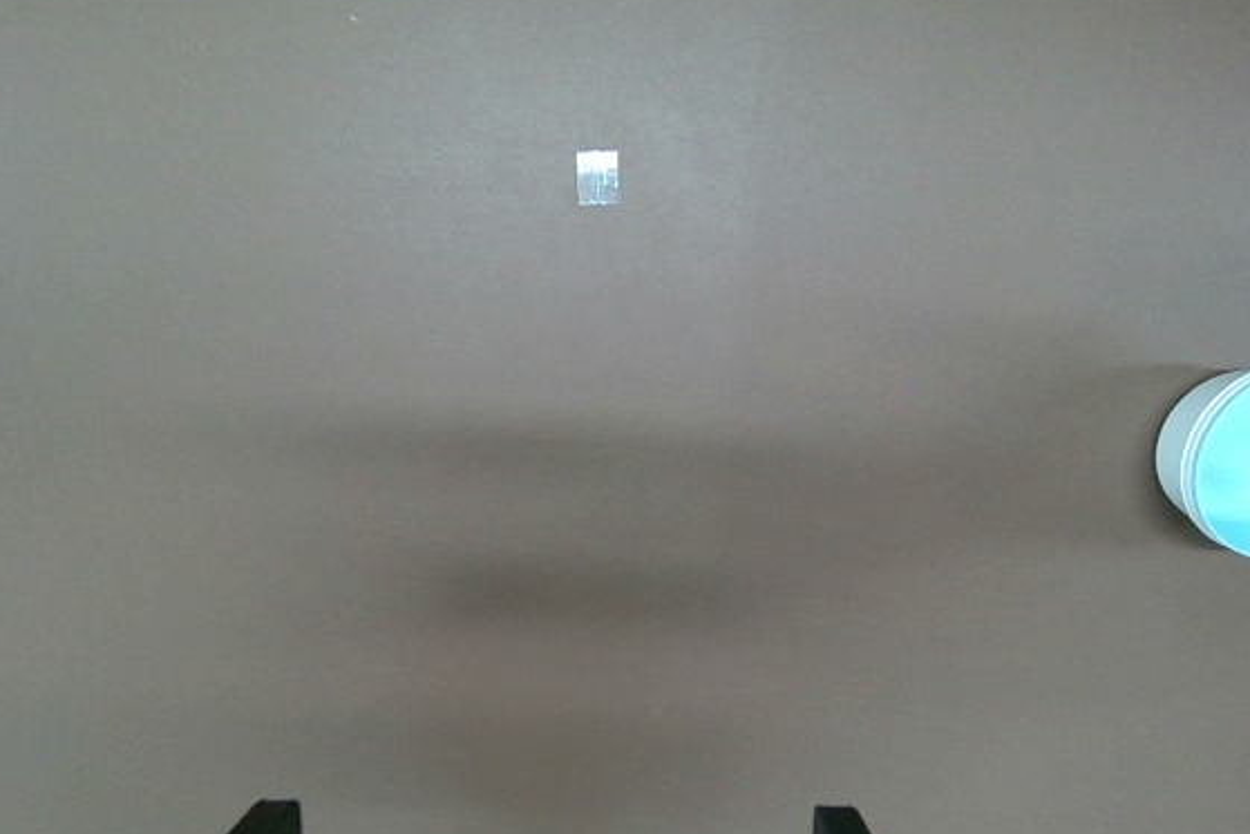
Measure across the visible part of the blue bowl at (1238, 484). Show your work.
Actual span ≈ 11.3 cm
Edges: (1238, 372), (1238, 553)
Span in pixels = 553 - 372 = 181 px
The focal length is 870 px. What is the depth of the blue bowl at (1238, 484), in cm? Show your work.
Depth = focal length × actual span / span in pixels = 870 × 11.3 / 181 = 54.3 cm
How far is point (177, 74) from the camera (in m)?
0.49
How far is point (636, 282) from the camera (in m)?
0.52
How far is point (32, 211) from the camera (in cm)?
50.5
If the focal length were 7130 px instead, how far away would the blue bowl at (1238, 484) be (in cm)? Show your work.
Depth = focal length × actual span / span in pixels = 7130 × 11.3 / 181 = 445.1 cm
